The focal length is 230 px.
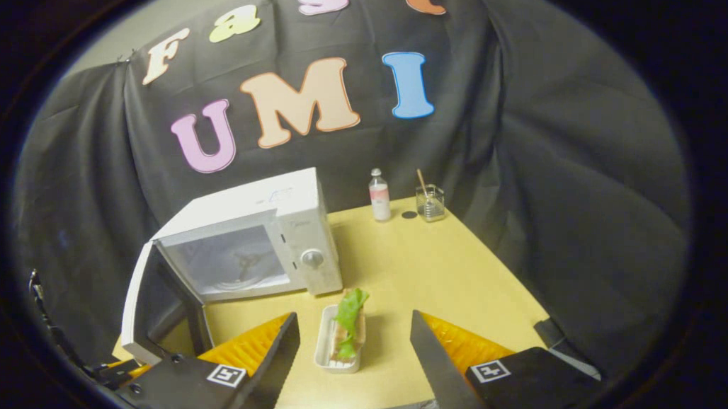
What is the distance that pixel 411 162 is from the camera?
2.813ft

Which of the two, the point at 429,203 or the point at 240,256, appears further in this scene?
the point at 429,203

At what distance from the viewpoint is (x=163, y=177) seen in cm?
69.9

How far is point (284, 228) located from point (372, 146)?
1.754ft

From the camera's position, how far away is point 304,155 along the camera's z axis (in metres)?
0.789

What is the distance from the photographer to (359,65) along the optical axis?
0.654 meters

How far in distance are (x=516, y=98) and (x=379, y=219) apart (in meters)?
0.800

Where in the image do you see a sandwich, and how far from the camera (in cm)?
[349, 320], 32.1 cm

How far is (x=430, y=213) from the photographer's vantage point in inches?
28.87

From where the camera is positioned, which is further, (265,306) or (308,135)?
(308,135)

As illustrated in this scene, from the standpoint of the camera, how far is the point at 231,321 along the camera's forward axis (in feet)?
1.349

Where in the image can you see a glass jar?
(430, 202)

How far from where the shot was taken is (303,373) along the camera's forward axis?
11.16 inches

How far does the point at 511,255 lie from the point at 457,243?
1.860ft

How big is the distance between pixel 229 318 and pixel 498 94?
4.168 feet

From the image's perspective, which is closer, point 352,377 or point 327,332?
point 352,377

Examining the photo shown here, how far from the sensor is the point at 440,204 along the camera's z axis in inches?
28.64

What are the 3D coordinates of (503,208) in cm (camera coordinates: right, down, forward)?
(65.1, 0.6, 91.6)

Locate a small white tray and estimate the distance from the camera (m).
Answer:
[326, 347], 0.337 m

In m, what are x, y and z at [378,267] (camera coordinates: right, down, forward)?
(0.039, 0.186, 0.567)
